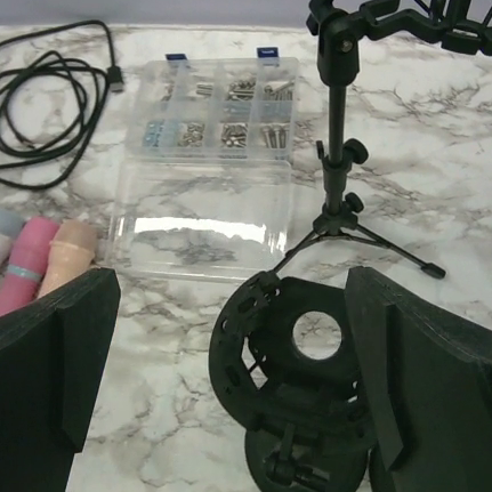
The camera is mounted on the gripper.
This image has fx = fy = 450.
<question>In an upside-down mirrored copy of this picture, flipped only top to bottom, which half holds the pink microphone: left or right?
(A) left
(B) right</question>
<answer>A</answer>
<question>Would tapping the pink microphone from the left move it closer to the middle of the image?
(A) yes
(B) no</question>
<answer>A</answer>
